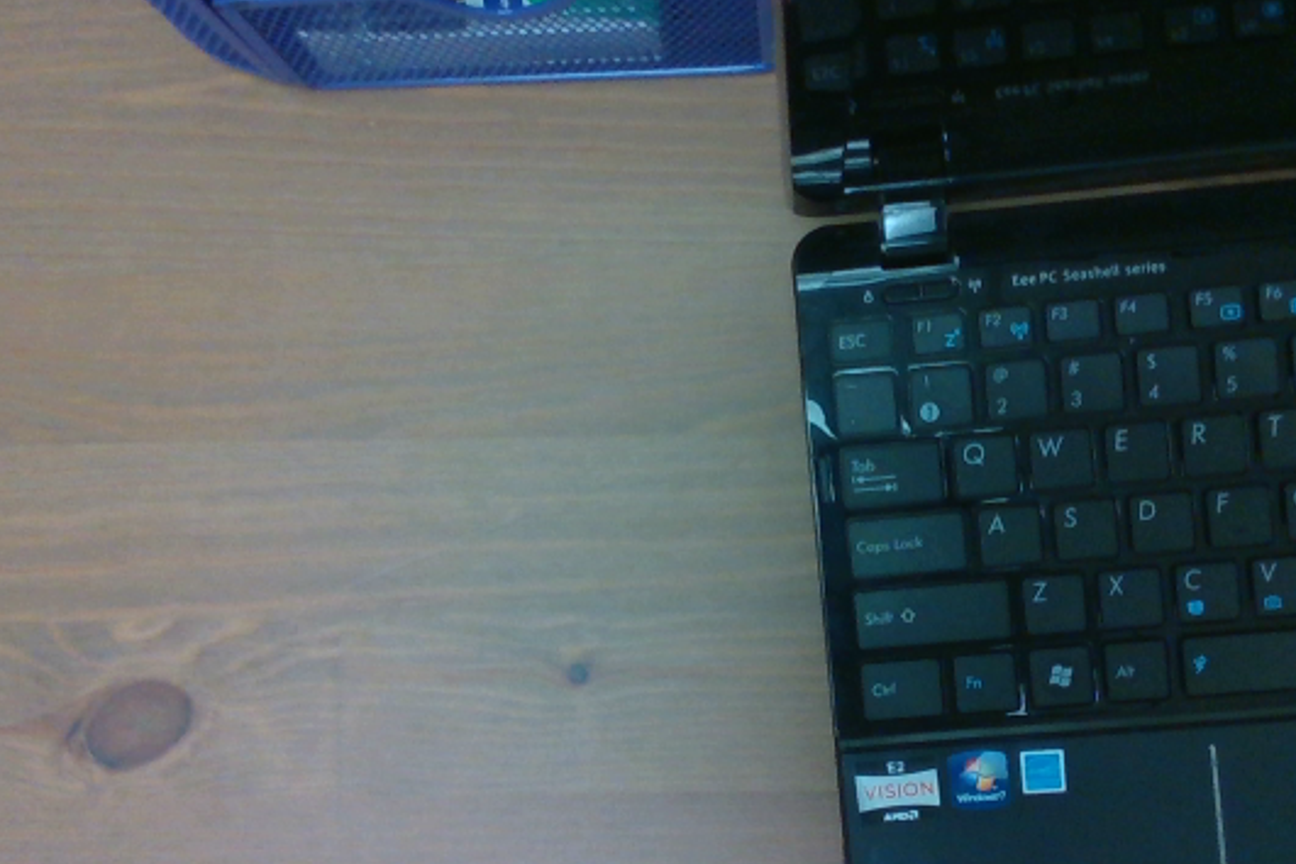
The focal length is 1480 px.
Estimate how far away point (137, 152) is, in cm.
37.1
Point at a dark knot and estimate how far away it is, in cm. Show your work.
Location: (125, 726)
Endpoints: (86, 738), (191, 707)
Size in the image = sqrt((191 - 86)^2 + (738 - 707)^2) = 109 px
Actual size ≈ 2.6 cm
Distance = focal length * actual size / size in the image = 1480 * 2.6 / 109 = 35.3 cm
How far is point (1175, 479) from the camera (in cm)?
30.9
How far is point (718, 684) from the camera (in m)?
0.354
